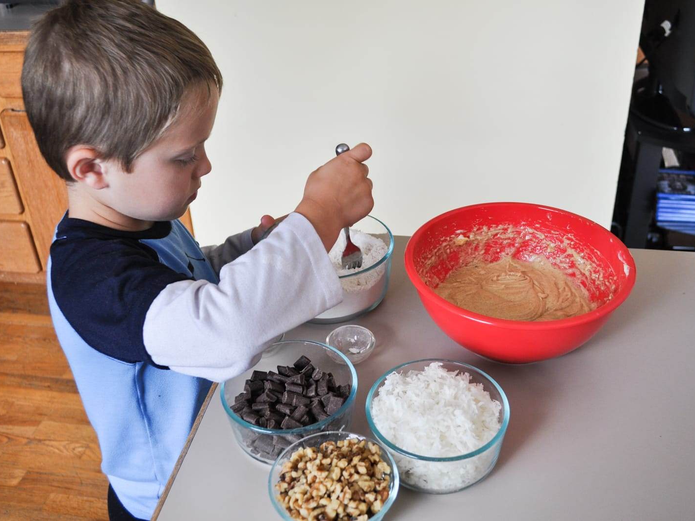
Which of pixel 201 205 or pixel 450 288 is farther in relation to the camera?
pixel 201 205

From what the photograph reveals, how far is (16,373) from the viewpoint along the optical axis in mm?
1999

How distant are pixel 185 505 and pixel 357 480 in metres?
0.20

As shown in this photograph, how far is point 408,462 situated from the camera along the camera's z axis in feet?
2.10

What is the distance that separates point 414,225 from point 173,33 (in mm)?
1503

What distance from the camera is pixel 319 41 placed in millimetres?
1932

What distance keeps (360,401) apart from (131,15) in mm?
572

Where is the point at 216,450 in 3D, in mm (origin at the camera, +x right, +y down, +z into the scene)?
(-158, 228, 729)

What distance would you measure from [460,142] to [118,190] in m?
1.43

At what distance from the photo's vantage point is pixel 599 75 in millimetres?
1874

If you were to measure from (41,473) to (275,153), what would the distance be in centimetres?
123

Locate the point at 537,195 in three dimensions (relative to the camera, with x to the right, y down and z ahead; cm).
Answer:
(65, -22, 210)

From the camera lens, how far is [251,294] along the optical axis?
0.69 meters

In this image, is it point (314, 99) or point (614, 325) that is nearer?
point (614, 325)

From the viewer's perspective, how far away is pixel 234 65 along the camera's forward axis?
2.01 metres

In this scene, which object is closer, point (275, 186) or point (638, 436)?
point (638, 436)

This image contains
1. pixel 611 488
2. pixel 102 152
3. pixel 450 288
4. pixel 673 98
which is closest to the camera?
pixel 611 488

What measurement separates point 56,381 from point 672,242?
2.10m

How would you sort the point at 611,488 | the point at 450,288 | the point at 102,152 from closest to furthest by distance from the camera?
the point at 611,488
the point at 102,152
the point at 450,288

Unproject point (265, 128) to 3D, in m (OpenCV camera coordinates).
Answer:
(-0.29, -0.46, 2.10)

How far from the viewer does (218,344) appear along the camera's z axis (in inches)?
26.6

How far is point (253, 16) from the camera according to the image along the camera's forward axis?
6.31ft

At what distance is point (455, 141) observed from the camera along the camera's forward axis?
6.65ft
